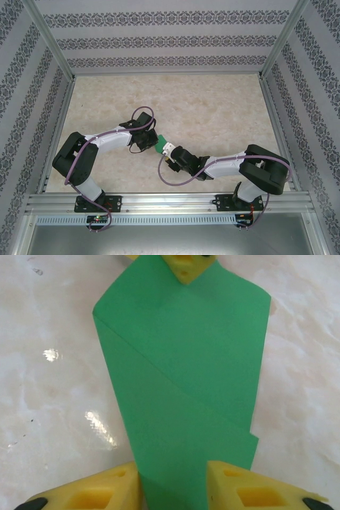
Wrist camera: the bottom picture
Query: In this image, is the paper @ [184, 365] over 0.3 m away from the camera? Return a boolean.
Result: False
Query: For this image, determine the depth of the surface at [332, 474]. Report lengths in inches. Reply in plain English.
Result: The surface at [332, 474] has a depth from the camera of 5.1 in.
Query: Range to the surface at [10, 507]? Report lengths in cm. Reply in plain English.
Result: The z-distance from the camera to the surface at [10, 507] is 9.7 cm.
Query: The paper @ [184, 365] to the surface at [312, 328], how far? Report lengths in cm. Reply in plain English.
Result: The distance of the paper @ [184, 365] from the surface at [312, 328] is about 10.0 cm.
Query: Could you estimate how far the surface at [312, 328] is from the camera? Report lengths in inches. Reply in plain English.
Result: The camera is separated from the surface at [312, 328] by 6.3 in.
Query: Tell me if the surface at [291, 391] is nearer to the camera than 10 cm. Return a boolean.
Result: False
